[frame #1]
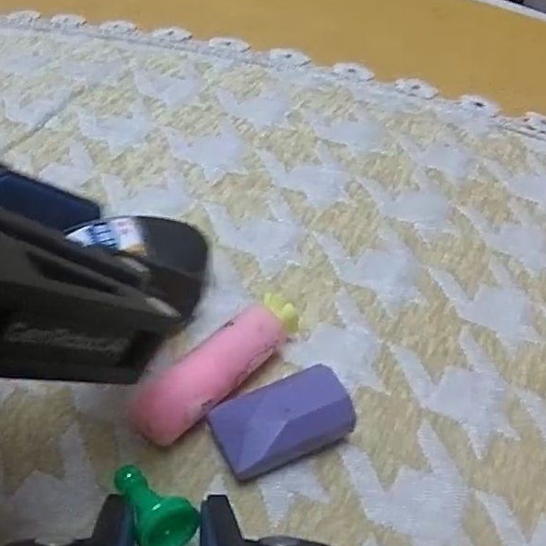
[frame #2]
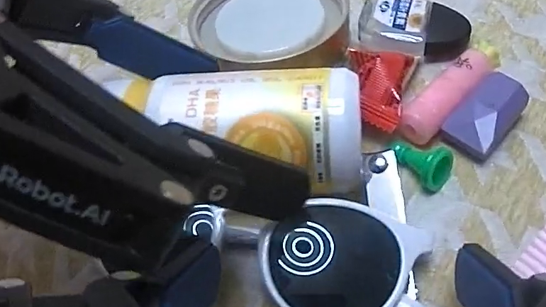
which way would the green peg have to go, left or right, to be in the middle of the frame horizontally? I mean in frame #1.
right
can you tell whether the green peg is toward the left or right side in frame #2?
right
